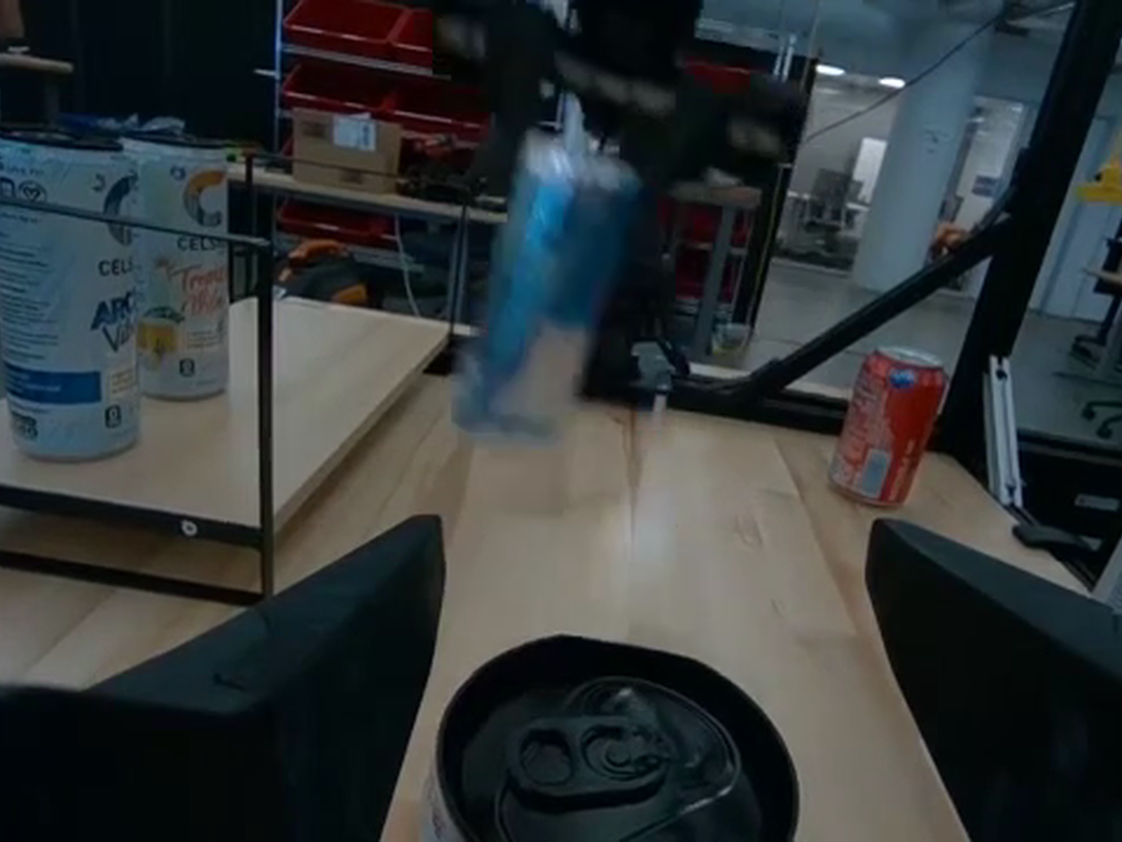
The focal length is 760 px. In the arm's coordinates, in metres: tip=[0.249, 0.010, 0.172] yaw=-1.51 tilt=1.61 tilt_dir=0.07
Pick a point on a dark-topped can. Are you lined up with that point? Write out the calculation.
Dark-topped can: pixel (613, 754)
Going straight down, the gripper lands at: (637, 731)
Offset right in the image ≈ -0.004 m
Offset up in the image ≈ -0.006 m
Image right, in the arm's axes = (cos(yaw), sin(yaw)) = (cos(-1.51), sin(-1.51)) = (0.061, -0.998)
Image up, in the arm's axes = (-sin(yaw), cos(yaw)) = (0.998, 0.061)
Move = offset right × image right + offset up × image up = -0.004 × (0.061, -0.998) + (-0.006) × (0.998, 0.061) = (-0.006, 0.004) m
Target = tip + move = (0.249, 0.010) + (-0.006, 0.004) = (0.243, 0.014) m
Distance to move = √((-0.006)² + 0.004²) = 0.007 m
Lined up (within 0.02 m)? 0.007 < 0.02, so yes
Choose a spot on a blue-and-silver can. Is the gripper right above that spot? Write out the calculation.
Blue-and-silver can: pixel (541, 286)
Going straight down, the gripper lands at: (637, 731)
Offset right in the image ≈ -0.040 m
Offset up in the image ≈ 0.225 m
Image right, in the arm's axes = (cos(yaw), sin(yaw)) = (cos(-1.51), sin(-1.51)) = (0.061, -0.998)
Image up, in the arm's axes = (-sin(yaw), cos(yaw)) = (0.998, 0.061)
Move = offset right × image right + offset up × image up = -0.040 × (0.061, -0.998) + 0.225 × (0.998, 0.061) = (0.222, 0.054) m
Target = tip + move = (0.249, 0.010) + (0.222, 0.054) = (0.471, 0.064) m
Distance to move = √(0.222² + 0.054²) = 0.228 m
Lined up (within 0.02 m)? 0.228 ≥ 0.02, so no
